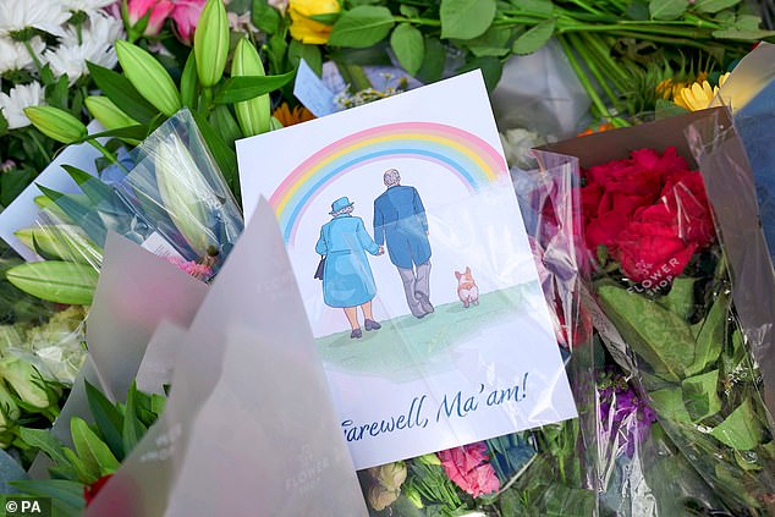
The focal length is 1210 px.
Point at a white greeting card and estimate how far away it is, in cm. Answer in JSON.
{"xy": [413, 270], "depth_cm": 97.6}
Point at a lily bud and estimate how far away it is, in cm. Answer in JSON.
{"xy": [186, 194], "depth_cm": 104.7}
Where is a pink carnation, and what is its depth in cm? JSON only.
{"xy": [470, 468], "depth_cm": 93.7}
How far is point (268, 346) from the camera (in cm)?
82.4
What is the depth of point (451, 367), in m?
0.951
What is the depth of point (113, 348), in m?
0.940
